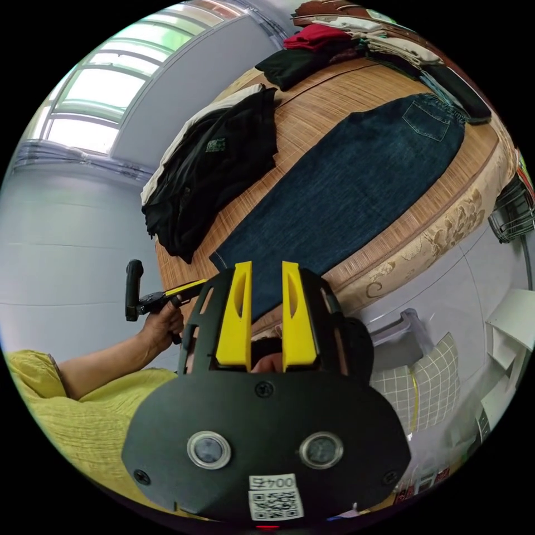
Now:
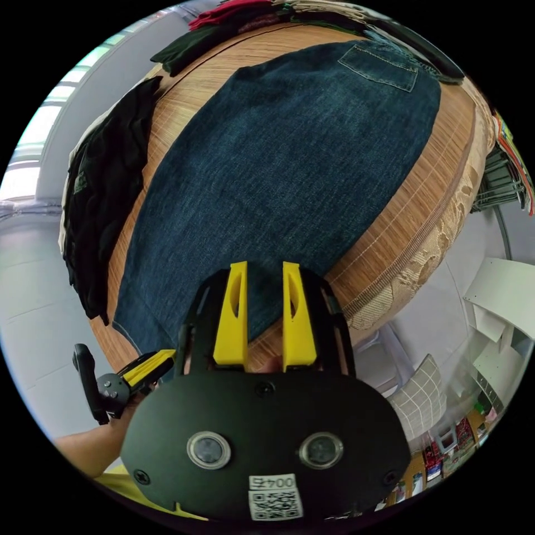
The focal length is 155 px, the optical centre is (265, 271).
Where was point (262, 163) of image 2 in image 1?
[363, 172]
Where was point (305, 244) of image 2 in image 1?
[382, 210]
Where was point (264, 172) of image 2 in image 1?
[364, 177]
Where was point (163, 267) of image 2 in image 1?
[293, 213]
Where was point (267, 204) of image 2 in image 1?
[365, 191]
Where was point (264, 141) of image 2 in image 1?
[364, 162]
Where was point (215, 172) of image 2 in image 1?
[338, 171]
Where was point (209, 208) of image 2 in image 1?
[334, 187]
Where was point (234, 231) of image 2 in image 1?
[348, 200]
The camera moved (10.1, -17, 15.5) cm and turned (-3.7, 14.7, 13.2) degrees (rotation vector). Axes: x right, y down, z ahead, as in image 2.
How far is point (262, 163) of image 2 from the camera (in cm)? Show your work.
Match in image 1: (363, 172)
Lens distortion: too large to triangulate
Depth by eye ≈ 15.7 cm
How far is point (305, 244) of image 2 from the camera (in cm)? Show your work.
Match in image 1: (382, 210)
Lens distortion: too large to triangulate
Depth by eye ≈ 15.2 cm
